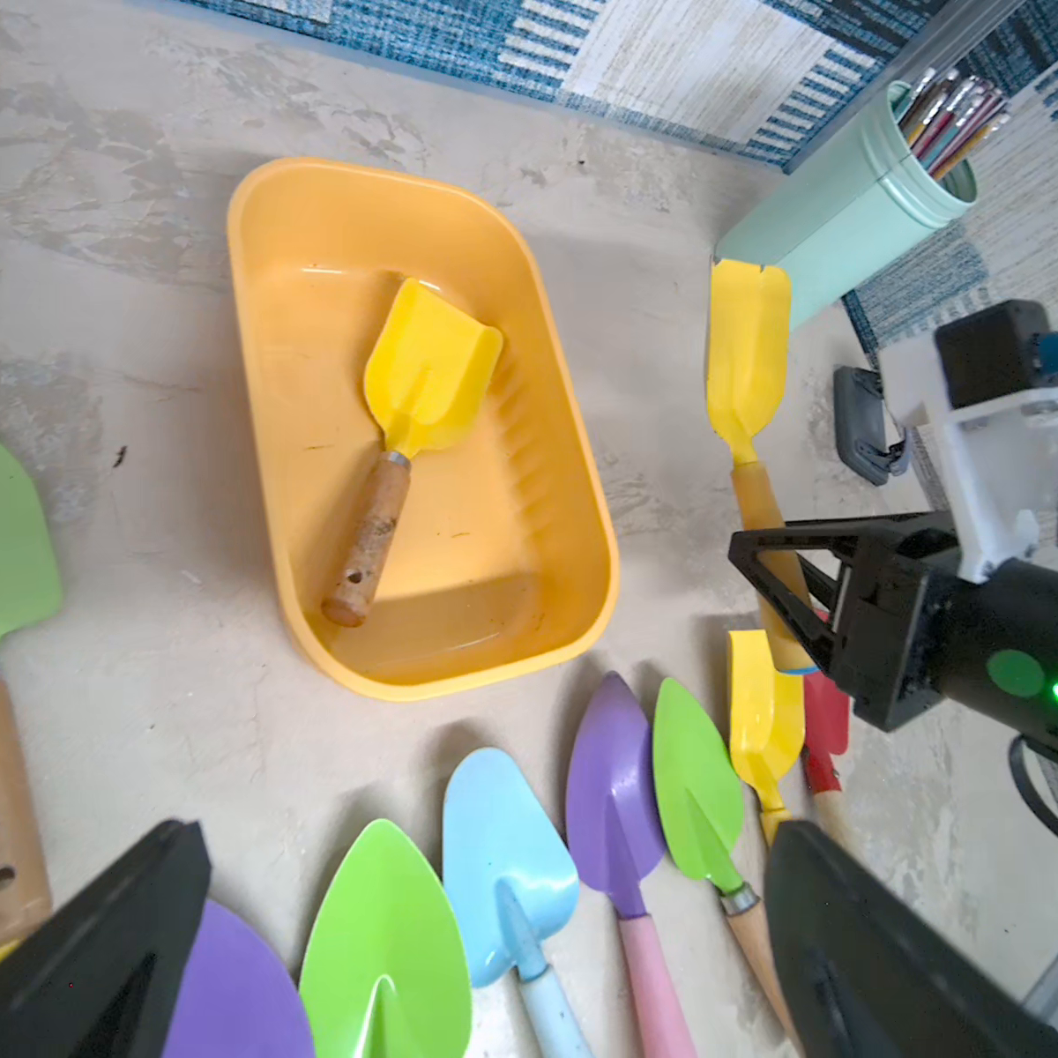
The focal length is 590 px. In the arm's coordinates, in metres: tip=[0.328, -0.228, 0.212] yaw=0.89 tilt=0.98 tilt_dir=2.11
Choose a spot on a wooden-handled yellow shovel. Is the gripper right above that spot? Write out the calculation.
Wooden-handled yellow shovel: pixel (428, 375)
Where the gripper would land: (284, 817)
Error right in the image ~ 0.044 m
Error up in the image ~ 0.207 m
Image right, in the arm's axes = (cos(yaw), sin(yaw)) = (cos(0.89), sin(0.89)) = (0.629, 0.777)
Image up, in the arm's axes = (-sin(yaw), cos(yaw)) = (-0.777, 0.629)
Move = error right * image right + error up * image up = 0.044 * (0.629, 0.777) + 0.207 * (-0.777, 0.629) = (-0.133, 0.164) m
New position = tip + move = (0.328, -0.228) + (-0.133, 0.164) = (0.195, -0.064) m
Length of the move = sqrt((-0.133)**2 + 0.164**2) = 0.211 m
Lined up (within 0.02 m)? 0.211 >= 0.02, so no
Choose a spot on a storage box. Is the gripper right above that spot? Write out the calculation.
Storage box: pixel (476, 569)
Where the gripper would land: (284, 817)
Error right in the image ~ 0.085 m
Error up in the image ~ 0.114 m
Image right, in the arm's axes = (cos(yaw), sin(yaw)) = (cos(0.89), sin(0.89)) = (0.629, 0.777)
Image up, in the arm's axes = (-sin(yaw), cos(yaw)) = (-0.777, 0.629)
Move = error right * image right + error up * image up = 0.085 * (0.629, 0.777) + 0.114 * (-0.777, 0.629) = (-0.035, 0.138) m
New position = tip + move = (0.328, -0.228) + (-0.035, 0.138) = (0.293, -0.090) m
Length of the move = sqrt((-0.035)**2 + 0.138**2) = 0.142 m
Lined up (within 0.02 m)? 0.142 >= 0.02, so no
